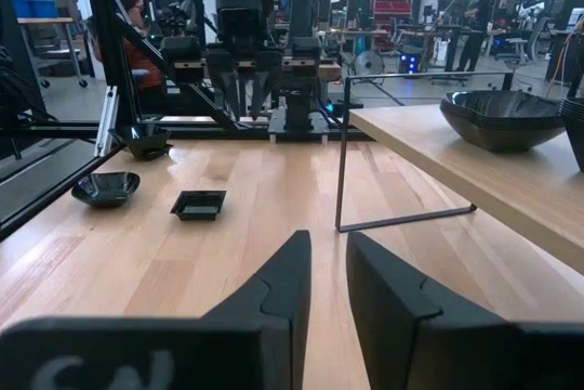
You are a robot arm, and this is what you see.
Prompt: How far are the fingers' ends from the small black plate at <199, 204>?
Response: Approx. 0.442 metres

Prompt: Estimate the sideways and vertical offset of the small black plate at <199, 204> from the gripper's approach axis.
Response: 0.156 metres to the left, 0.144 metres down

